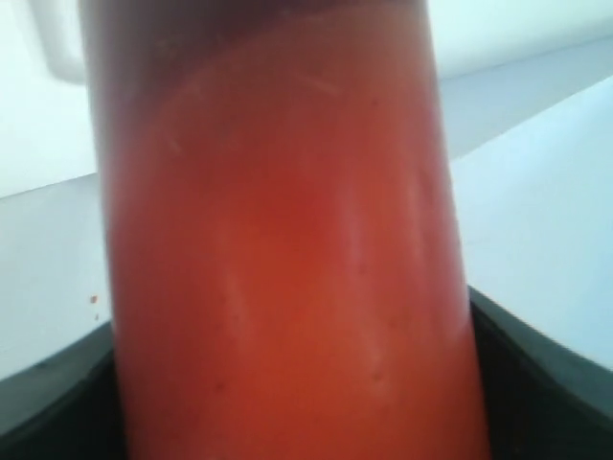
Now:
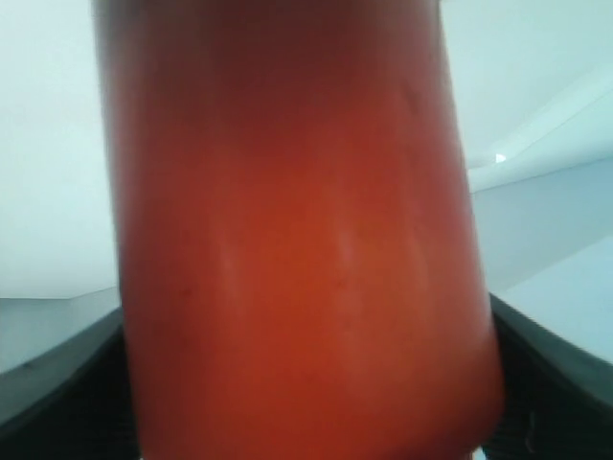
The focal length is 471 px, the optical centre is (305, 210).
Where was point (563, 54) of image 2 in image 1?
out of view
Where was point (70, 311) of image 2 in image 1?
out of view
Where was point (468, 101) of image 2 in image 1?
out of view
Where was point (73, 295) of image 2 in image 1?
out of view
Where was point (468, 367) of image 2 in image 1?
on the gripper
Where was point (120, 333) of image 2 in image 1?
on the gripper
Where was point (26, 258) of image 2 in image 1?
out of view
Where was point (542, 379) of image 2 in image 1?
on the gripper
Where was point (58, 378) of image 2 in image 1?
on the gripper
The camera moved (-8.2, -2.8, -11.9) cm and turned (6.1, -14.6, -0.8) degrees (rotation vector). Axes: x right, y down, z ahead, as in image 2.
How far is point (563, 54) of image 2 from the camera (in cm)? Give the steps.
Same point in image 1: out of view, so can't triangulate
Estimated depth: about 30.2 cm
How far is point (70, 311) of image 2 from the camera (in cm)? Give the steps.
Same point in image 1: out of view, so can't triangulate
Estimated depth: about 79.0 cm
